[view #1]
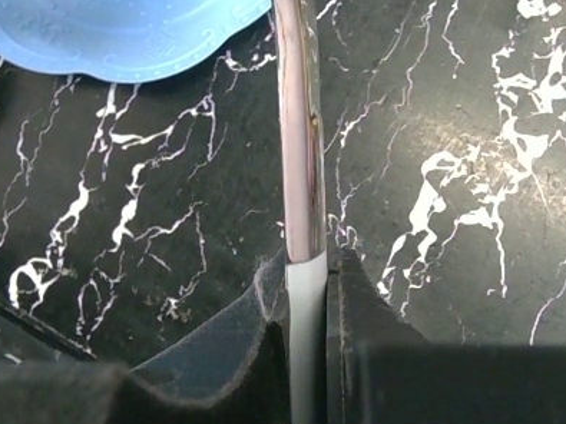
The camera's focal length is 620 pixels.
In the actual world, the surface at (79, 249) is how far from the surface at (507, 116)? 11.0 inches.
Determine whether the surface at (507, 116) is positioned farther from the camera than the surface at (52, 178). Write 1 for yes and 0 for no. 0
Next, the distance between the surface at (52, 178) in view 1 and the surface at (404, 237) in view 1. 9.0 inches.
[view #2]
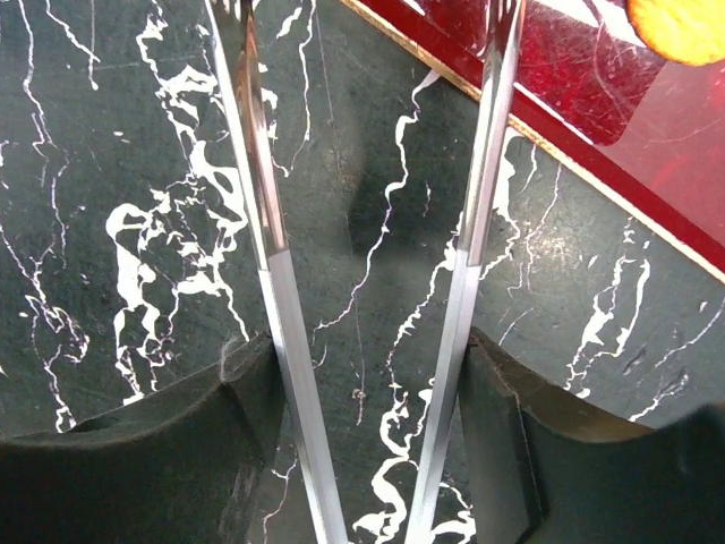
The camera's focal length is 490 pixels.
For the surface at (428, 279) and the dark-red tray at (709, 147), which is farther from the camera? The surface at (428, 279).
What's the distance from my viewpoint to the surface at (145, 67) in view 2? 7.1 inches.
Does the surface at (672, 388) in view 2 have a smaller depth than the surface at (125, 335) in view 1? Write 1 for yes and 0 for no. 1
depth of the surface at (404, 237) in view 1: 14.3 inches.
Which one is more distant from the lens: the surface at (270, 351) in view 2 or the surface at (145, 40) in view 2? The surface at (145, 40) in view 2.
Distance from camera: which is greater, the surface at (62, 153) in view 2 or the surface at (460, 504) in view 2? The surface at (460, 504) in view 2.
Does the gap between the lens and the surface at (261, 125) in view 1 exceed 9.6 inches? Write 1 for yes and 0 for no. 1
